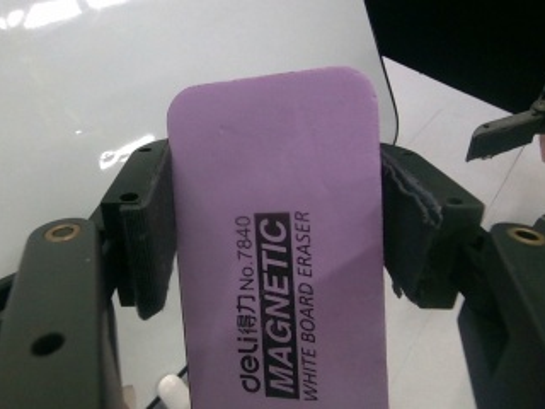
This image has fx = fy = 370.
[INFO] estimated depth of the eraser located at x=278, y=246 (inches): 3.7
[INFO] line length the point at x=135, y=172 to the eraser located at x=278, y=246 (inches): 1.5
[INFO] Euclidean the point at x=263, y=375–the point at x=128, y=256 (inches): 1.9
